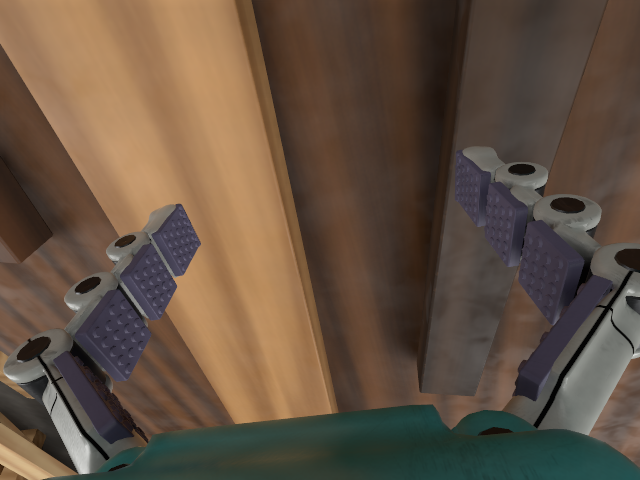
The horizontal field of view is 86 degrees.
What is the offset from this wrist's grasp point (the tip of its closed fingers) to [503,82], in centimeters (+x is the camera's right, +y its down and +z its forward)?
(8.1, -5.2, 0.1)

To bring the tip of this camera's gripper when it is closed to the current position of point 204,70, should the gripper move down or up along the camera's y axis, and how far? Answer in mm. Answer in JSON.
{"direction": "up", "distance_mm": 68}

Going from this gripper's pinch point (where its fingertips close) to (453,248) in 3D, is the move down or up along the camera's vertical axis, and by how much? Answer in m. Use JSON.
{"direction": "down", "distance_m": 0.022}

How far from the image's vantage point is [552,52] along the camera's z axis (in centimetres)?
14.1

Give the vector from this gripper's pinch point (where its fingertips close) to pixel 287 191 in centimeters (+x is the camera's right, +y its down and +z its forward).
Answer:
(-2.1, -1.5, 8.0)

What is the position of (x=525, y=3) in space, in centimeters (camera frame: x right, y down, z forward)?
(7.9, -9.1, 13.2)

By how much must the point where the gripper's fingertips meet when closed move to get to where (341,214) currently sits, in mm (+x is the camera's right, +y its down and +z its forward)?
(17, -1, 101)

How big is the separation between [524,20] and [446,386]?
0.285 meters

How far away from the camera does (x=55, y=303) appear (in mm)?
364

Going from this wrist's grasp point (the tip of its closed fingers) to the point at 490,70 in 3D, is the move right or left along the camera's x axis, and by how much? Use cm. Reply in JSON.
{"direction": "right", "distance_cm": 7.5}

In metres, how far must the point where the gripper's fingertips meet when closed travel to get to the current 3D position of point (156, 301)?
0.074

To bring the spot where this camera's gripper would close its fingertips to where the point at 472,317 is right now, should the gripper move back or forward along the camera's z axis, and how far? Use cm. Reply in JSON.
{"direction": "forward", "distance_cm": 10.0}

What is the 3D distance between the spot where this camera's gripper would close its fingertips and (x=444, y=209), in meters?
0.086

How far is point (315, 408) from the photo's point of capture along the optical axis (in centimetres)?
38.1

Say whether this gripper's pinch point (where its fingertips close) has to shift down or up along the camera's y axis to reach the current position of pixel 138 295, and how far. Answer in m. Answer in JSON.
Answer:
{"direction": "down", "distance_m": 0.036}

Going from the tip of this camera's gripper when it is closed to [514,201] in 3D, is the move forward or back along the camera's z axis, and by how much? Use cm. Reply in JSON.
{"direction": "back", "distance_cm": 4.9}

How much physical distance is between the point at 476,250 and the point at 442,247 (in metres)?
0.020

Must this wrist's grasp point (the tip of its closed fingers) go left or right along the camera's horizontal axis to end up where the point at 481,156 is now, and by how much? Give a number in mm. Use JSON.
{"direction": "right", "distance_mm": 60}

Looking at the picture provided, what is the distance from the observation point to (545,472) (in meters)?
0.035
